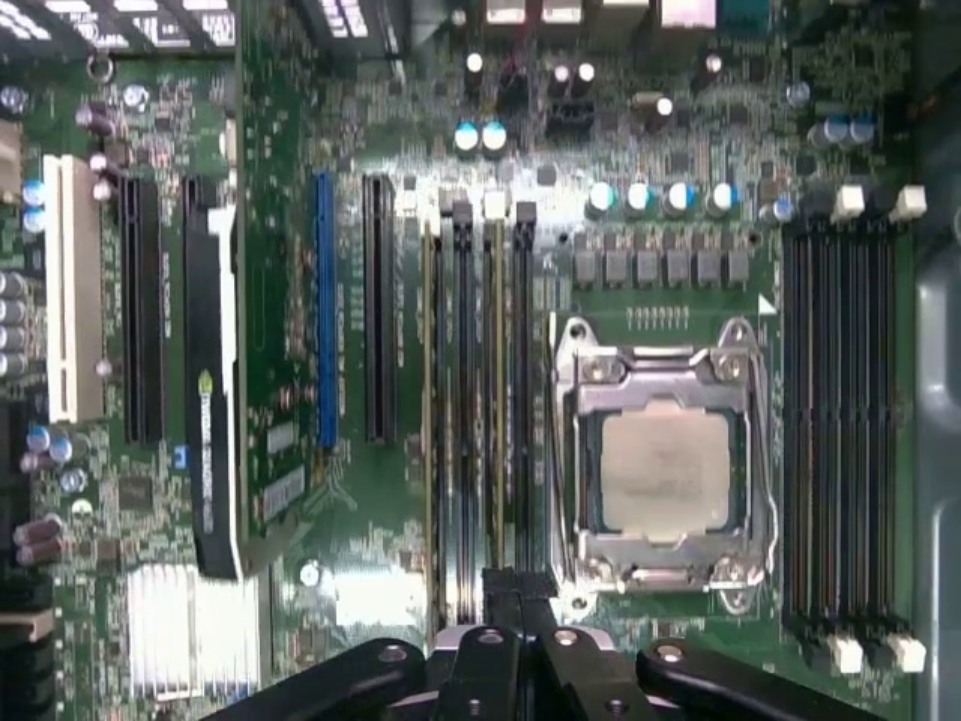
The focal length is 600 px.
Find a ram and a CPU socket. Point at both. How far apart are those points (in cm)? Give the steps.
Ram: at (496, 452), depth ≈ 20.4 cm
CPU socket: at (661, 470), depth ≈ 19.9 cm
Gap in the image plane ≈ 5.5 cm
Depth gap = 20.4 - 19.9 = 0.5 cm
Distance = sqrt(gap in the image plane^2 + depth gap^2) = sqrt(5.5^2 + 0.5^2) = 5.5 cm
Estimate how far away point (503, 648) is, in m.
0.11
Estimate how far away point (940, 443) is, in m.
0.20
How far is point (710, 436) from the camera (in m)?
0.20
